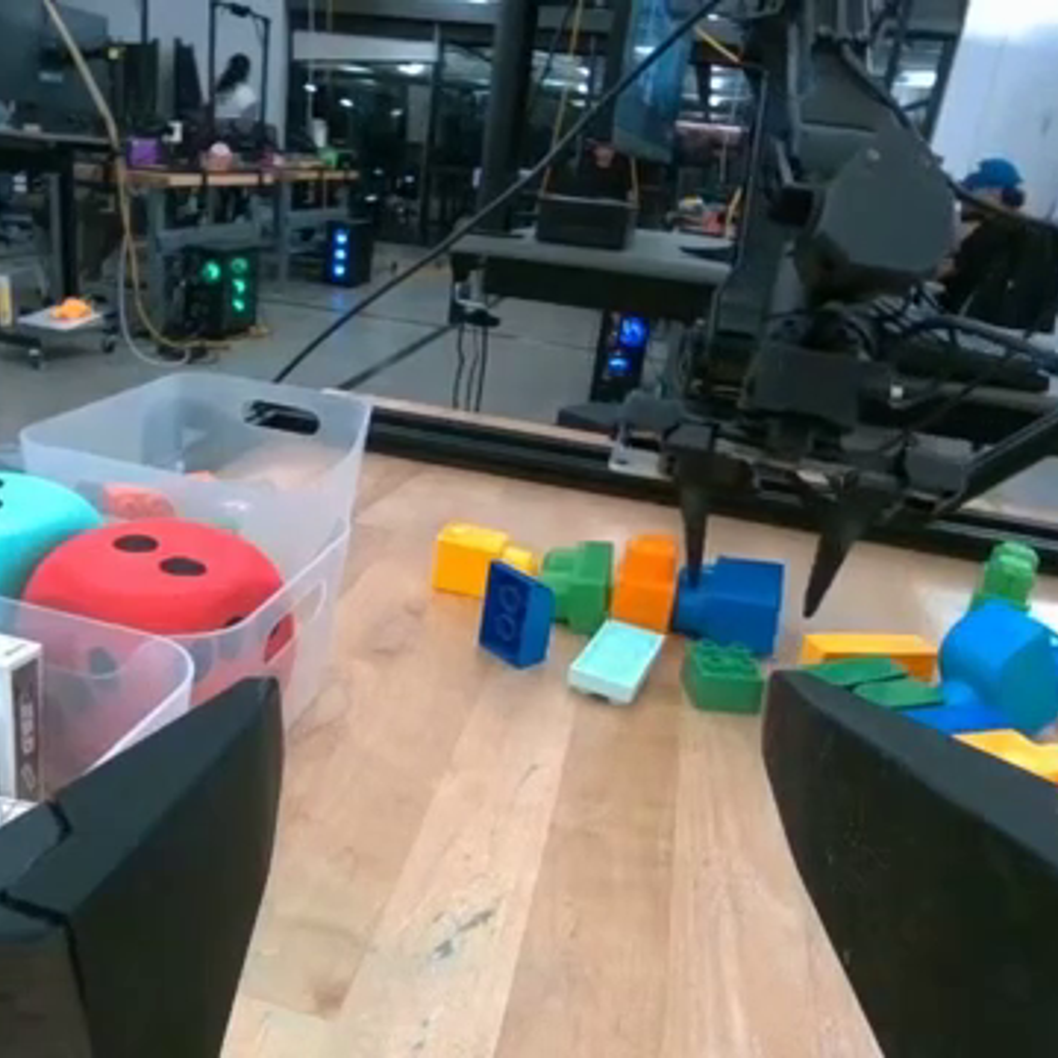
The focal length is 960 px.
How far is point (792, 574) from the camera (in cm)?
64.4
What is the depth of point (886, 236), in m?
0.451
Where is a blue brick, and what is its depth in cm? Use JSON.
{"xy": [730, 601], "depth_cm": 51.7}
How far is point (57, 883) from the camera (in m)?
0.061
